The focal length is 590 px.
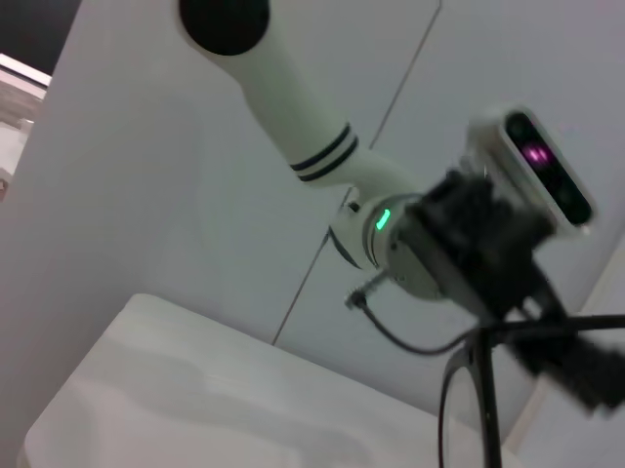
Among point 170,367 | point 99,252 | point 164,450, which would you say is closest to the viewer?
point 164,450

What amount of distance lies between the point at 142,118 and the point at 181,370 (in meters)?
0.325

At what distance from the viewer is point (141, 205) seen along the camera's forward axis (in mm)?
762

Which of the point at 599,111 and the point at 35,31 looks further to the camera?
the point at 35,31

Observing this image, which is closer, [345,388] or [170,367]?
[170,367]

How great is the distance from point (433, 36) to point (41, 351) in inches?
25.61

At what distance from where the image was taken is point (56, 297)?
770 millimetres

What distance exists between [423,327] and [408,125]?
0.283 meters

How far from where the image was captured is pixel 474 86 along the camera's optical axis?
78.1cm

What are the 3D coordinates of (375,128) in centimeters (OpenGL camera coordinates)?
(7.4, 14.2, -77.6)

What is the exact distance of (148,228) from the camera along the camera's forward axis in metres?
0.769

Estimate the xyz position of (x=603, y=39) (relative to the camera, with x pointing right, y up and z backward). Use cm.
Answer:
(37.4, 25.9, -78.5)

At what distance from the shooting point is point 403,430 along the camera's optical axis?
73.6cm

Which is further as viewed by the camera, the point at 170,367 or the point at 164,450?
the point at 170,367

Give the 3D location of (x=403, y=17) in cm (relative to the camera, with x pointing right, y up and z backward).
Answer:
(10.7, 27.6, -75.1)

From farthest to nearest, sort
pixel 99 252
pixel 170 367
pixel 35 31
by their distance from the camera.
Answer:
pixel 35 31, pixel 99 252, pixel 170 367

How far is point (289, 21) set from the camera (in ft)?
2.419

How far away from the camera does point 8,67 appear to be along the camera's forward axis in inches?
187.05

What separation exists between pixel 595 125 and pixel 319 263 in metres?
0.419

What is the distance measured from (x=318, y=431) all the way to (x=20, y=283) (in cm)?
43.1

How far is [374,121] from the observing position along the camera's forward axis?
0.774 metres

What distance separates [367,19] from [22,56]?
4861 millimetres

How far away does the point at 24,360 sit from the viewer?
777 mm
